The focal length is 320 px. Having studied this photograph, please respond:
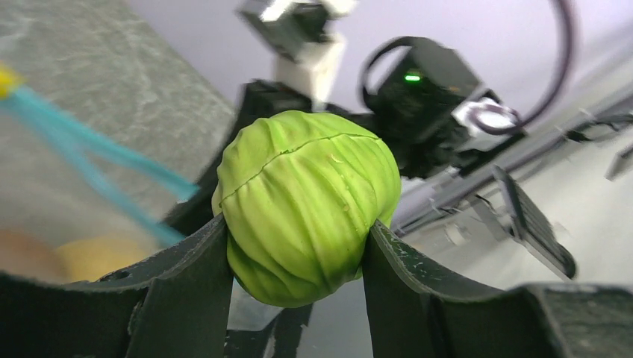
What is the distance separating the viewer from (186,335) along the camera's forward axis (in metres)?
0.081

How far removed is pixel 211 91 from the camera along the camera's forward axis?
28.81 inches

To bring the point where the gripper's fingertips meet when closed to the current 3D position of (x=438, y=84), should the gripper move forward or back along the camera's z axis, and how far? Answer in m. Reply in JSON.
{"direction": "forward", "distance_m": 0.049}

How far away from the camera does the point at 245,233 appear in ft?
0.368

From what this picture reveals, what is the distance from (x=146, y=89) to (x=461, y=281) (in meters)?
0.644

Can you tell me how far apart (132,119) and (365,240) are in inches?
20.63

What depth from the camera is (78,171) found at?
408mm

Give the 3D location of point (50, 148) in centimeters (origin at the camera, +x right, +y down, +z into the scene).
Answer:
(-33.2, -4.0, 39.9)

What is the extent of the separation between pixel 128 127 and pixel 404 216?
0.664 m

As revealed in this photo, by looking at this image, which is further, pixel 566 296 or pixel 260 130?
pixel 260 130

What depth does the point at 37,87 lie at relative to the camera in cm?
43.4

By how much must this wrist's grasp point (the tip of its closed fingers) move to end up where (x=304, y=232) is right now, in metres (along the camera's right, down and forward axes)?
(0.002, 0.000, -0.041)

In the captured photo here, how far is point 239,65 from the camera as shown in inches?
28.42

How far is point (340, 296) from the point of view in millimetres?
633

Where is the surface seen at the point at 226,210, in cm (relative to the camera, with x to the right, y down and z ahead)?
(-3.2, 1.0, 11.4)

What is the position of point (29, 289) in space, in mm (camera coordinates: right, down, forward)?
(-36, 14, 40)

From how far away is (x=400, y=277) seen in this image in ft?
0.255

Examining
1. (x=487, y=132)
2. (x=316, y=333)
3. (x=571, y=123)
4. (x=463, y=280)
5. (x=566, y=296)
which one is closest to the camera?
(x=566, y=296)

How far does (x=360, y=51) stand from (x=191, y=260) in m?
0.662

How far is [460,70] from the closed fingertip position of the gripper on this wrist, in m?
0.156

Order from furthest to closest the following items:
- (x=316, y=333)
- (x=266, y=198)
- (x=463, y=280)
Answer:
(x=316, y=333) → (x=266, y=198) → (x=463, y=280)

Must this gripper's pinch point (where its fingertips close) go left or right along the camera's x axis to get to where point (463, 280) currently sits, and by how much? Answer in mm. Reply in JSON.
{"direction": "right", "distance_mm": 40}

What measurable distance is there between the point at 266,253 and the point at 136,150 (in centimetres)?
46.7

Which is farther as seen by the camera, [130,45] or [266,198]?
[130,45]

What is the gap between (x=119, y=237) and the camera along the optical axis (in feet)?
1.305

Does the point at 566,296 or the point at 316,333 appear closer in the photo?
the point at 566,296
